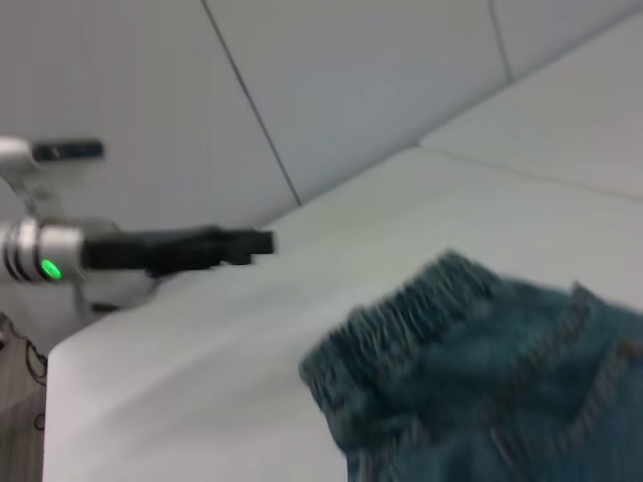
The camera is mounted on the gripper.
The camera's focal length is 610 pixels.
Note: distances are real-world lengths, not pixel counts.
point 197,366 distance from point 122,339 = 7 inches
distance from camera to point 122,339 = 30 inches
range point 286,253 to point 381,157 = 10 inches
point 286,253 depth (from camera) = 31 inches
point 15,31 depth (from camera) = 28 inches
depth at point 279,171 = 35 inches
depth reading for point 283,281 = 28 inches
